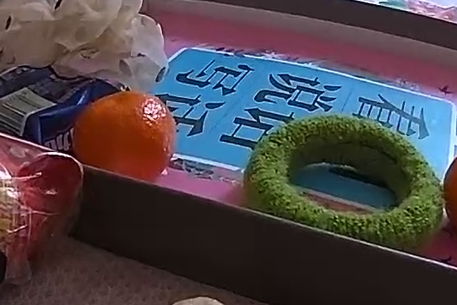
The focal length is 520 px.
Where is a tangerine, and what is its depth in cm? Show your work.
Position in the image: (127, 130)
Edge pixels: (76, 118), (175, 145)
Size in pixels = sqrt((175 - 76)**2 + (145 - 118)**2) = 103 px
Real size ~ 4.1 cm
Depth = focal length * real size / size in pixels = 520 * 4.1 / 103 = 20.7 cm
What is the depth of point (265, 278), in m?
0.16
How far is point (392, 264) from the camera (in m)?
0.14
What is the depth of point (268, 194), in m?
0.17
